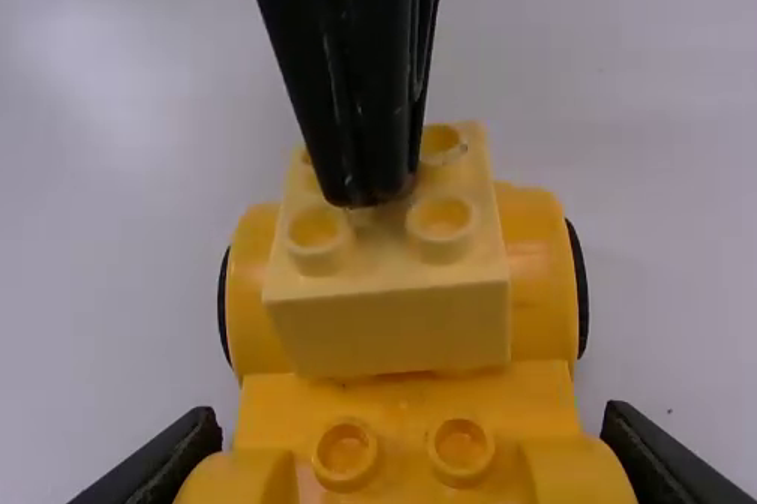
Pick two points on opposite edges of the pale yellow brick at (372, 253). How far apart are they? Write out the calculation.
Actual size ≈ 3.2 cm
Edges: (269, 261), (504, 244)
Apparent size = sqrt((504 - 269)^2 + (261 - 244)^2) = 236 px
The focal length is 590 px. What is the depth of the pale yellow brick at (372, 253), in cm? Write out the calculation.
Depth = focal length * actual size / apparent size = 590 * 3.2 / 236 = 8.0 cm
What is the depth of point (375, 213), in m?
0.085
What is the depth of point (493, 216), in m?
0.083
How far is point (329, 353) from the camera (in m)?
0.087
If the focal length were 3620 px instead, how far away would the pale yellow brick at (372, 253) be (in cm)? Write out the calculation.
Depth = focal length * actual size / apparent size = 3620 * 3.2 / 236 = 49.1 cm
